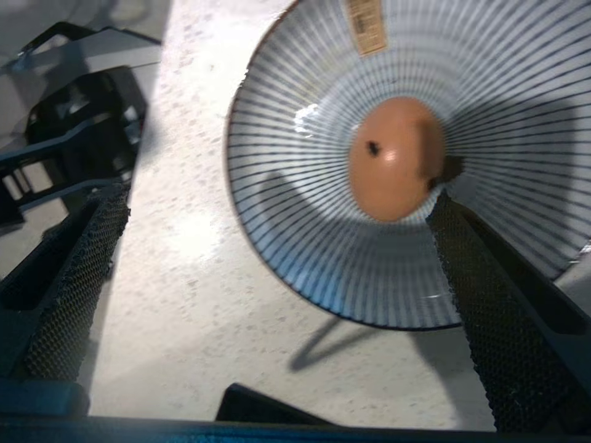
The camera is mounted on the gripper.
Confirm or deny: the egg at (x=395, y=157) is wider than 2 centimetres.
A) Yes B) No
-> A) Yes
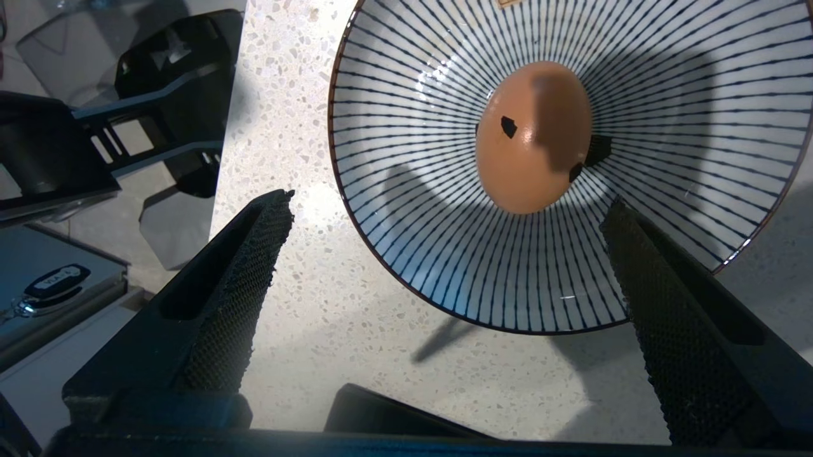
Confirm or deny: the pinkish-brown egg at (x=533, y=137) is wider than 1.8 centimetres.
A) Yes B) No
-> A) Yes
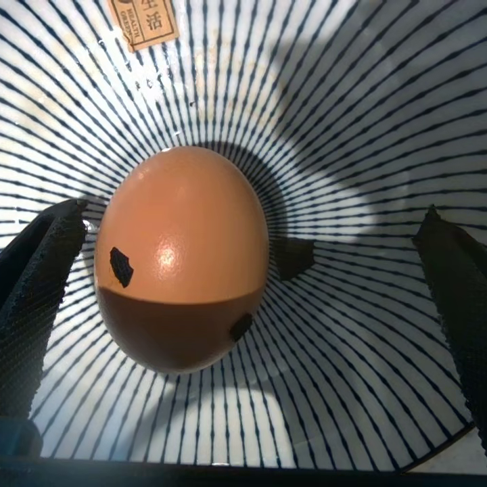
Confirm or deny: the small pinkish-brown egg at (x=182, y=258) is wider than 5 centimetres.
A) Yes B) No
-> B) No
